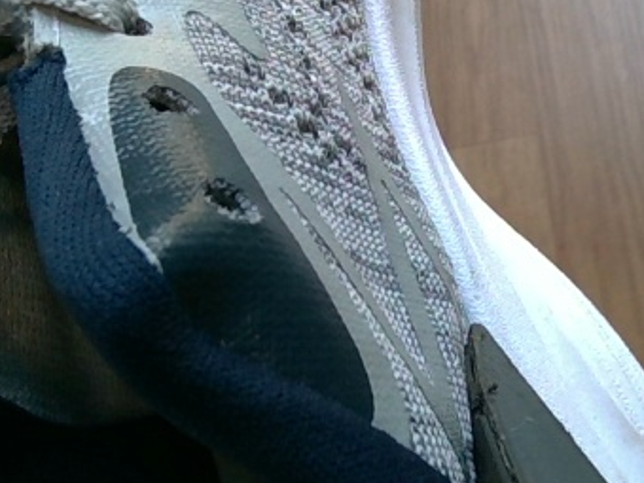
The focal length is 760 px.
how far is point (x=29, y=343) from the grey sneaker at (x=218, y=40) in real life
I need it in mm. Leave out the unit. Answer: 45
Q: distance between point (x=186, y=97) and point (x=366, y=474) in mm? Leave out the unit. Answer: 39
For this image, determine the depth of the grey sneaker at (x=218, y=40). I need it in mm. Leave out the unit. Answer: 84
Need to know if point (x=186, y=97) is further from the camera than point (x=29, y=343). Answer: No.
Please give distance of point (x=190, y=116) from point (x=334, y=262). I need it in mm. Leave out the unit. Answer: 21
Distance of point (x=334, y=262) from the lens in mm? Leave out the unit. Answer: 79
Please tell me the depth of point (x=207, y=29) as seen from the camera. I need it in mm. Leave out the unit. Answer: 83
